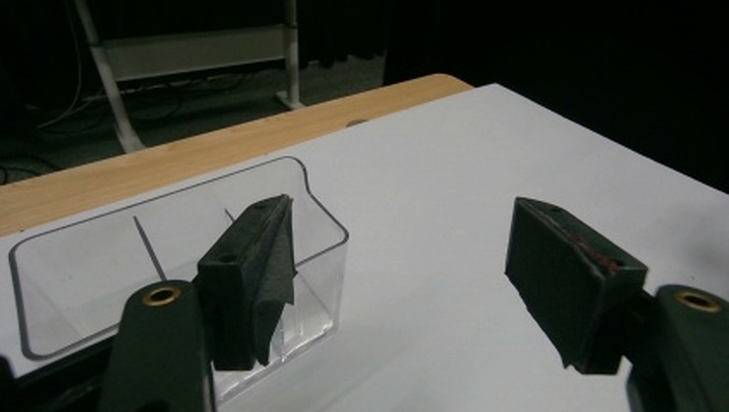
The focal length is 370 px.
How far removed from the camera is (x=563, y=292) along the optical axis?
8.0 centimetres

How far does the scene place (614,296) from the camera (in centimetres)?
6.9

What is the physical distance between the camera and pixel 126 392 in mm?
49

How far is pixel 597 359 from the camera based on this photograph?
74 millimetres

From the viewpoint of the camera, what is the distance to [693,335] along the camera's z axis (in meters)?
0.057

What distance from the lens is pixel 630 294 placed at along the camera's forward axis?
0.069 metres

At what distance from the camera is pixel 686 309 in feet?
0.204

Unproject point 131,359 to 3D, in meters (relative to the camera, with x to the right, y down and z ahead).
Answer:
(-0.034, 0.022, 0.054)

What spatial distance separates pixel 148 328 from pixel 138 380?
0.035 feet

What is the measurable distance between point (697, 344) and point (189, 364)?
0.075 m

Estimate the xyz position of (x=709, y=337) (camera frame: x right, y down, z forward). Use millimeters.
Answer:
(53, 20, 57)

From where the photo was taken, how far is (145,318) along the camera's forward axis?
0.062 meters

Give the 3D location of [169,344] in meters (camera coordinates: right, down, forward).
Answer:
(-0.030, 0.021, 0.057)

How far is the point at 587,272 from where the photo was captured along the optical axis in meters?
0.073
